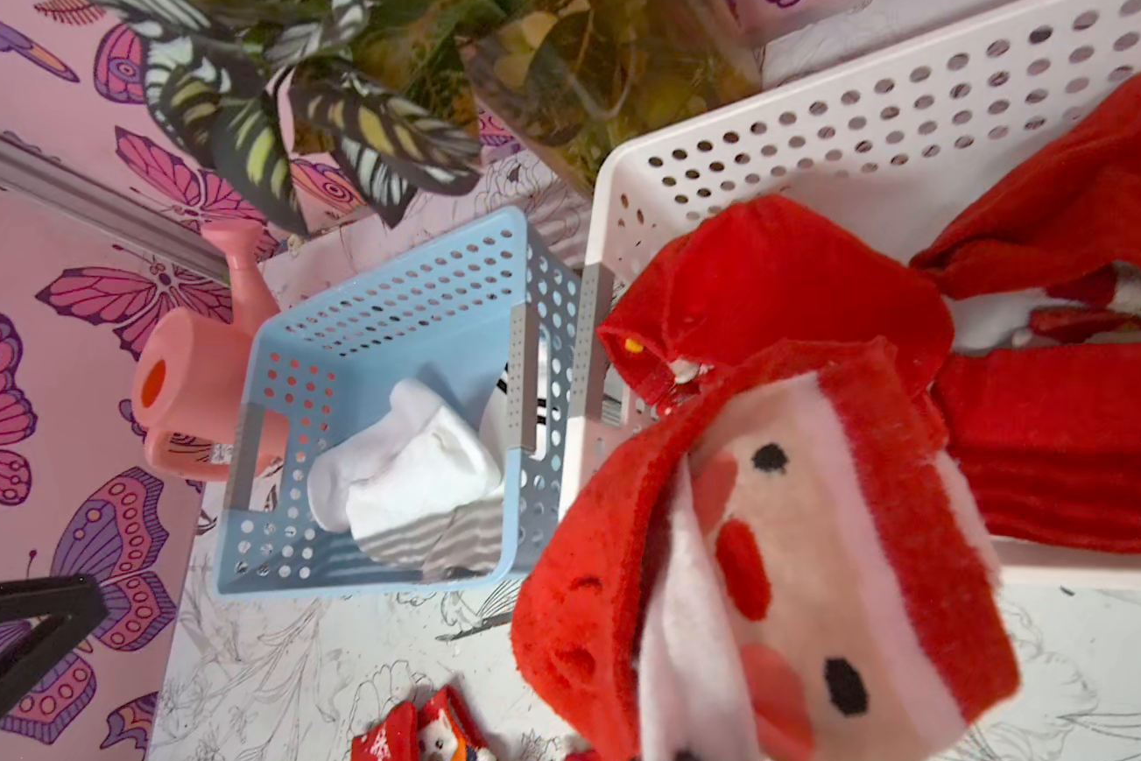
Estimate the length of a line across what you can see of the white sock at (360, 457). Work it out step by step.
True size ≈ 13.8 cm
Opposite edges: (314, 516), (421, 383)
Size in pixels = √((421 − 314)² + (516 − 383)²) = 171 px
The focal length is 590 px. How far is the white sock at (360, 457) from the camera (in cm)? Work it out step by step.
Depth = focal length × true size ÷ size in pixels = 590 × 13.8 ÷ 171 = 47.6 cm
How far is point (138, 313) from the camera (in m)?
0.67
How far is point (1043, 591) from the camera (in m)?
0.26
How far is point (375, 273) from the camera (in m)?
0.41
